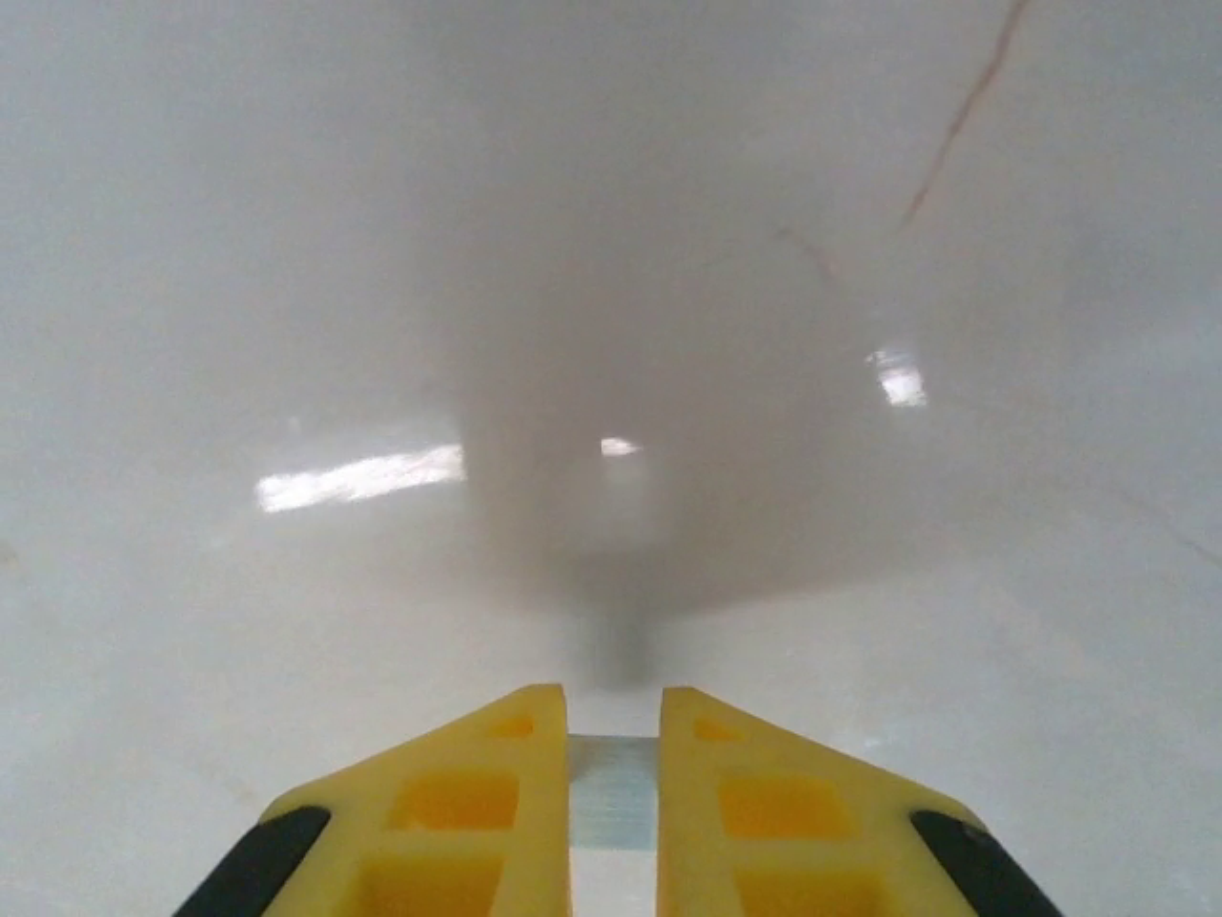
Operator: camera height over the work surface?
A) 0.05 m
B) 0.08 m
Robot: B
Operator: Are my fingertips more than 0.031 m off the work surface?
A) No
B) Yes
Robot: A
